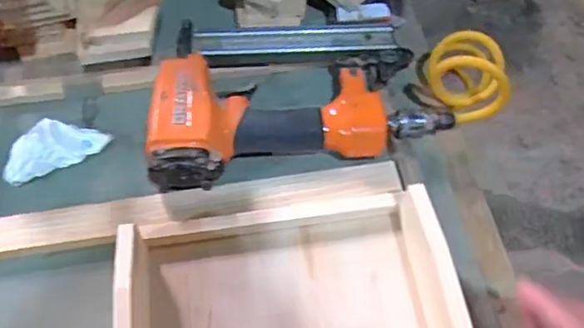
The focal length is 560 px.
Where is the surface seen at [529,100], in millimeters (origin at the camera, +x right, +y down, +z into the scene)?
(487, -130, 1152)

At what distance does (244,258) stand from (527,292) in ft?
0.683

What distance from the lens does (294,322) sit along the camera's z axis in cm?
42.4

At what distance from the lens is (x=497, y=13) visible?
4.146 feet

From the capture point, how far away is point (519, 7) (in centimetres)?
126.2

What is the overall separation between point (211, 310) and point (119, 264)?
82 millimetres

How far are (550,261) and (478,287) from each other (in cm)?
60.8

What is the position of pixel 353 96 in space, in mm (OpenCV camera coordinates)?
(53, -58, 484)

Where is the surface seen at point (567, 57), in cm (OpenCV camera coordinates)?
(58.9, -22.8, 120.0)

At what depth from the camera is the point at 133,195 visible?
474 millimetres

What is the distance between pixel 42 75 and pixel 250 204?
0.239m

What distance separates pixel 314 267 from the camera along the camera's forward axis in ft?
1.458

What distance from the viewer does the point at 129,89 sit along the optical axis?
20.83 inches

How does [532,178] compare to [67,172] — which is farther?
[532,178]

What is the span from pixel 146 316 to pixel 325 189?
0.575 feet

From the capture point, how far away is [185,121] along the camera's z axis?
44.6 cm

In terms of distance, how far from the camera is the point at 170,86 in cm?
47.0

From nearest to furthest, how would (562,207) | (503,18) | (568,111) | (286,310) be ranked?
(286,310)
(562,207)
(568,111)
(503,18)

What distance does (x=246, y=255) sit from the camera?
44.6cm

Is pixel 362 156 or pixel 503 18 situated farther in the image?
pixel 503 18

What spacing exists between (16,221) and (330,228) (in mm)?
257

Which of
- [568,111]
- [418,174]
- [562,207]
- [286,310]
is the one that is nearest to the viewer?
[286,310]

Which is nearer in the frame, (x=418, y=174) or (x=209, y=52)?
(x=418, y=174)
